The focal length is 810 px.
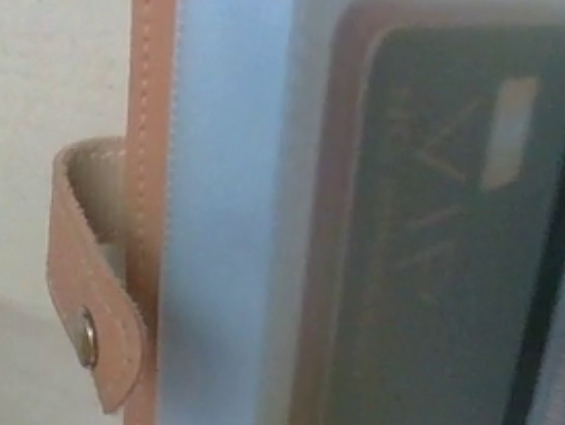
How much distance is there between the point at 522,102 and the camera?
3.38 inches

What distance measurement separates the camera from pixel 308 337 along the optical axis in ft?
0.23

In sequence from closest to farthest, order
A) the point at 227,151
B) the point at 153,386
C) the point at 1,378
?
the point at 227,151
the point at 153,386
the point at 1,378

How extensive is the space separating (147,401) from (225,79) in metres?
0.07

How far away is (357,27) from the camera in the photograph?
0.209 ft

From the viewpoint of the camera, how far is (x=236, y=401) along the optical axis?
0.453 ft

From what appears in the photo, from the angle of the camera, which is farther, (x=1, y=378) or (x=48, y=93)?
(x=1, y=378)

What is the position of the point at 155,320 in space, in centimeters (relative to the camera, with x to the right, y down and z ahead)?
(-2.3, 2.0, 14.5)

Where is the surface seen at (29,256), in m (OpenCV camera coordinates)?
(-0.051, 0.009, 0.167)

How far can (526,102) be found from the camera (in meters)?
0.09

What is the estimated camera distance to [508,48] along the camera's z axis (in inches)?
3.18

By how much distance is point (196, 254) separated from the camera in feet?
0.44

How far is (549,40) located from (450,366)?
37mm

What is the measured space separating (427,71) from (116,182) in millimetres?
87

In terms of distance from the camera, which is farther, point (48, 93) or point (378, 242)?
point (48, 93)

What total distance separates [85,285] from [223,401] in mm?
31

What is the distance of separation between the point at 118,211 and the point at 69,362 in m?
0.04

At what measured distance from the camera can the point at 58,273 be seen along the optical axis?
0.14m

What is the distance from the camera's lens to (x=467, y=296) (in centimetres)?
8.8

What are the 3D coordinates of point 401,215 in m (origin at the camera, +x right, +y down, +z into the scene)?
(0.011, 0.000, 0.074)

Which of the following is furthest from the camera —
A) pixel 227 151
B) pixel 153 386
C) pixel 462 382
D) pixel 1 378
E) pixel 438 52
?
pixel 1 378

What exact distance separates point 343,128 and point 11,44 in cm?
10.9

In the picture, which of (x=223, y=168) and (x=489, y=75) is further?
(x=223, y=168)
